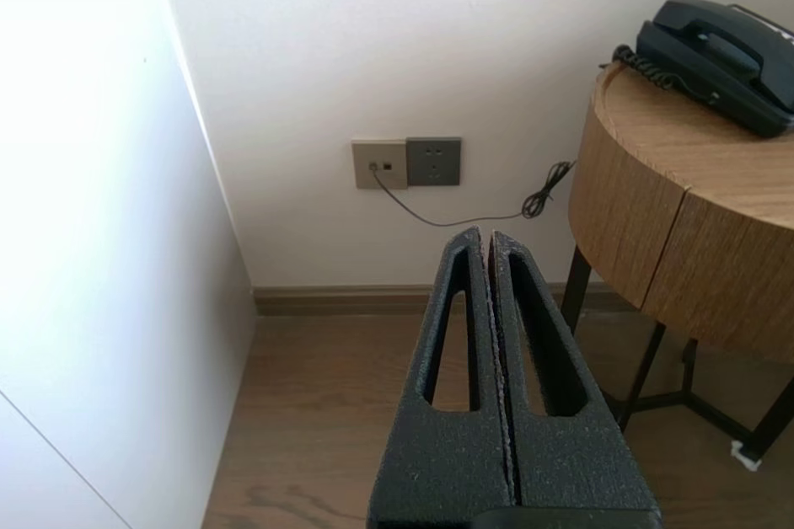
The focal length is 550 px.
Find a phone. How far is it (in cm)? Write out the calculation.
Position in the image: (779, 82)
Endpoints: (731, 118), (766, 19)
Span in the image = sqrt((766 - 731)^2 + (118 - 19)^2) = 105 px
Real span ≈ 9.8 cm
Depth = focal length * real span / span in the image = 550 * 9.8 / 105 = 51.3 cm
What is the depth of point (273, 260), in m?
1.108
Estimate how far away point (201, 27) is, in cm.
74.2
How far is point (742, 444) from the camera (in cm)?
100.3
